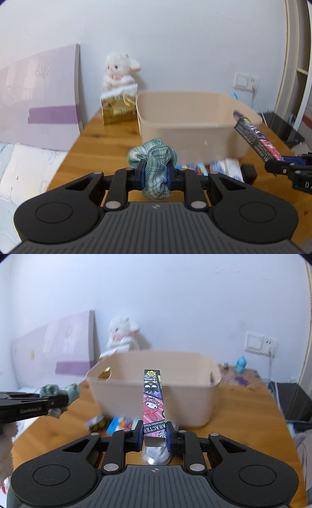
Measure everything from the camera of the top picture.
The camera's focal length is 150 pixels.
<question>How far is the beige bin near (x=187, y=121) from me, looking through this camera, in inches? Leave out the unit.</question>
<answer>17.9</answer>
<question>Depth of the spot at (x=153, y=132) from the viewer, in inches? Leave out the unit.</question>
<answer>9.5</answer>
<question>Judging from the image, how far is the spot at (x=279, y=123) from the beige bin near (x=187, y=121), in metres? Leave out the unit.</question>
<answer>0.637</answer>
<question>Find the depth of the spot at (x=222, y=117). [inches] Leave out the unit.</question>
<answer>17.7</answer>
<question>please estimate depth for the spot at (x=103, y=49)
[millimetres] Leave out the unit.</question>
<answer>569</answer>
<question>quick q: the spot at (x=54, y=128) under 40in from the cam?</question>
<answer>Yes.</answer>
